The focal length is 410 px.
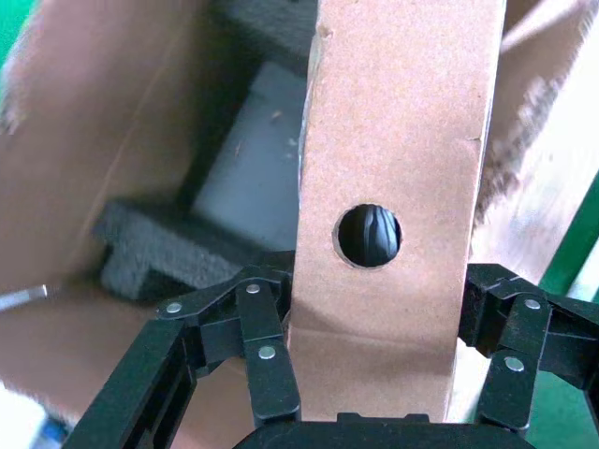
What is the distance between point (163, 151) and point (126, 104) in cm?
9.4

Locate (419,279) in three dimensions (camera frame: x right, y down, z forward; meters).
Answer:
(0.035, 0.016, 0.117)

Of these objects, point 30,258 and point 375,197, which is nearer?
point 375,197

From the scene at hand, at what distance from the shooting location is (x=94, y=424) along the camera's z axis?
0.08 meters

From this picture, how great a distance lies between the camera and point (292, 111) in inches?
20.19

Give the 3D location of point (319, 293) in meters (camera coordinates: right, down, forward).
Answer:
(0.006, 0.021, 0.122)

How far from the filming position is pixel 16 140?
0.926 feet

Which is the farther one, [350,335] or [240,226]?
[240,226]

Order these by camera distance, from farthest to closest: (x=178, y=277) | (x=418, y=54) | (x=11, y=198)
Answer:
(x=178, y=277) > (x=11, y=198) > (x=418, y=54)

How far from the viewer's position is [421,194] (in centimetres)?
11.4

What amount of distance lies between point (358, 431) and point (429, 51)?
97mm

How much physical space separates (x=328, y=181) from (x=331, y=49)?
0.04 metres

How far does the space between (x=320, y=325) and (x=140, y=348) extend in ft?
0.16

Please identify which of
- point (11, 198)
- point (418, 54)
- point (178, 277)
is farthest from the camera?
point (178, 277)

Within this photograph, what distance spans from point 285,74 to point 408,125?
1.393 feet

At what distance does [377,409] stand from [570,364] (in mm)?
56

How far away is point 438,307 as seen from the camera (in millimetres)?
117

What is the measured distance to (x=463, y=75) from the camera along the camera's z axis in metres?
0.11

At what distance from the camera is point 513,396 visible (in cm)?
7.4

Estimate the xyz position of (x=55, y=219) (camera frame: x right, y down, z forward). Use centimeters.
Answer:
(-20.1, -0.4, 35.7)

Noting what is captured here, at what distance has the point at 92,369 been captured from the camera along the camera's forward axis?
0.32 m

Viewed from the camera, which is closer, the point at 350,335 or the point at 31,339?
the point at 350,335

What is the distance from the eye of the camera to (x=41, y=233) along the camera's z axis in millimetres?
350
